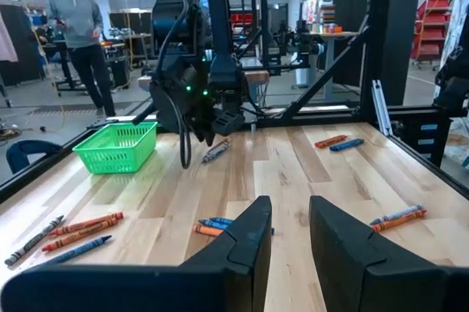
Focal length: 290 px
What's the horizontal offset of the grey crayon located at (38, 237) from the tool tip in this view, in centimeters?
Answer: left: 30.9
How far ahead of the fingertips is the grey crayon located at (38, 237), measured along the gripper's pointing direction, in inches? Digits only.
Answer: 8.5
